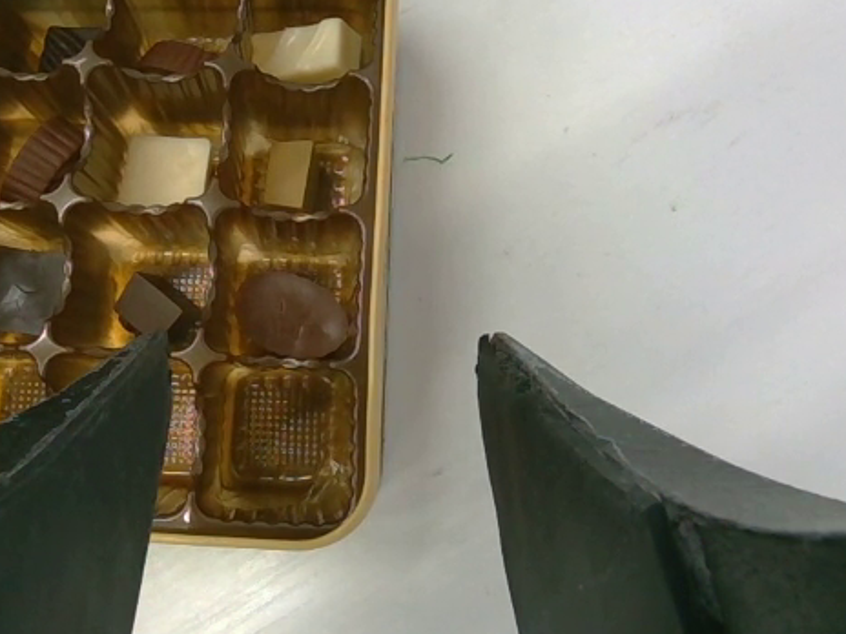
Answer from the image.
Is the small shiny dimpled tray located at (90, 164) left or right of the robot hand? left
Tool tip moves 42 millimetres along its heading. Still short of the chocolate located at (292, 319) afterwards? yes
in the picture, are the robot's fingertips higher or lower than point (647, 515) higher
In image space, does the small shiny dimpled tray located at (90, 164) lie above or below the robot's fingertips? above
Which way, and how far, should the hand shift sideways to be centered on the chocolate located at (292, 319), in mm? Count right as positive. -10
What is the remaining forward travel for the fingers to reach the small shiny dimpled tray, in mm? 89
